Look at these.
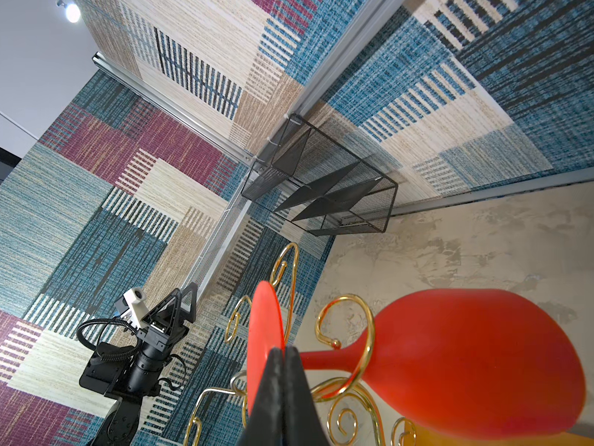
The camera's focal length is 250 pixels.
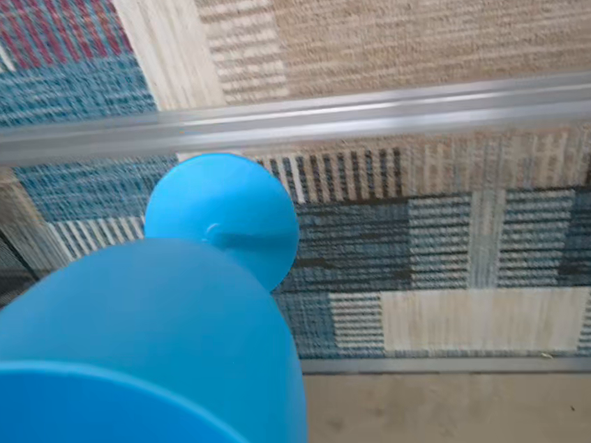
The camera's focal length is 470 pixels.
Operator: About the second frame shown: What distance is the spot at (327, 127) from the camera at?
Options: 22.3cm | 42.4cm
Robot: 42.4cm
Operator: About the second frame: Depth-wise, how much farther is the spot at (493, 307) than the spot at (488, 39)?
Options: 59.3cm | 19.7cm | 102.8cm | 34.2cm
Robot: 19.7cm
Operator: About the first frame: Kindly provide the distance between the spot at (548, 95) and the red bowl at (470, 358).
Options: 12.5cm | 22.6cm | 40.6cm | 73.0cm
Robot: 40.6cm
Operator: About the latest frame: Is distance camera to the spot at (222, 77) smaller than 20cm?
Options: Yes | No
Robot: No
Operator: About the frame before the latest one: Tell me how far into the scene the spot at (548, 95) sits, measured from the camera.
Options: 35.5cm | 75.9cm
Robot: 35.5cm
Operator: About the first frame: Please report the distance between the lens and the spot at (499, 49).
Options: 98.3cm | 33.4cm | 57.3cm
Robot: 33.4cm
